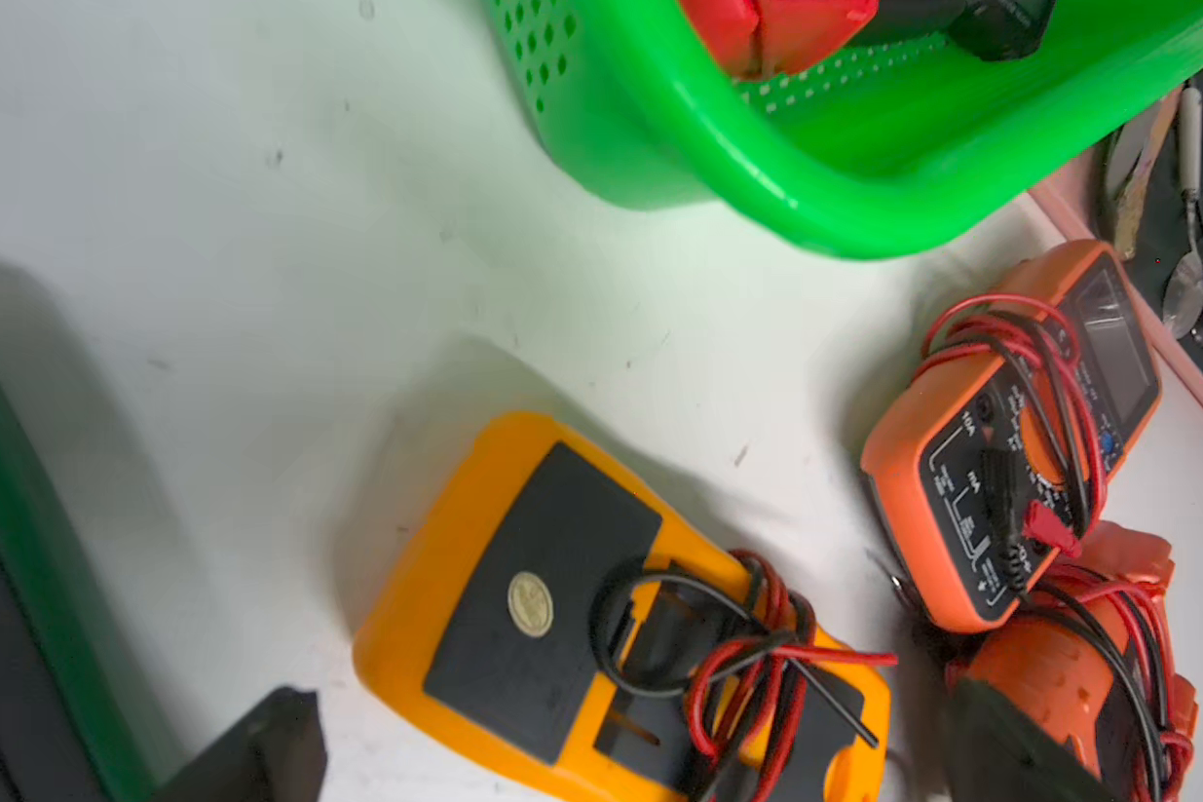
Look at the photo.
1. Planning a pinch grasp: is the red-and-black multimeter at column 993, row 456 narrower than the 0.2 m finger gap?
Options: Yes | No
Yes
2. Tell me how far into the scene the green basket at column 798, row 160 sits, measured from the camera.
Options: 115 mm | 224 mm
115 mm
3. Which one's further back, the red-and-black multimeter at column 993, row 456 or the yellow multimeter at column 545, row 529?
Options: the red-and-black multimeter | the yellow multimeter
the red-and-black multimeter
